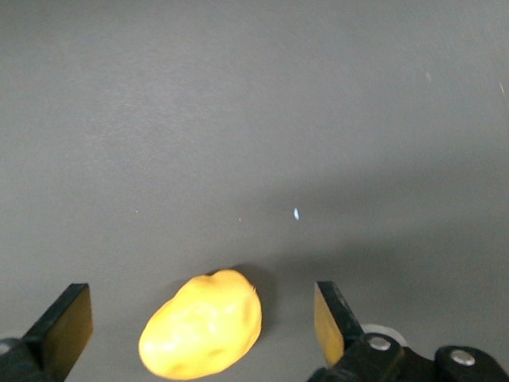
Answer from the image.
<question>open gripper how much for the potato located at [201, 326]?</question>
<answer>61 mm</answer>
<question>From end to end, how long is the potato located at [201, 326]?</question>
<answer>88 mm</answer>
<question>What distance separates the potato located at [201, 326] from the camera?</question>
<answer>254 mm</answer>
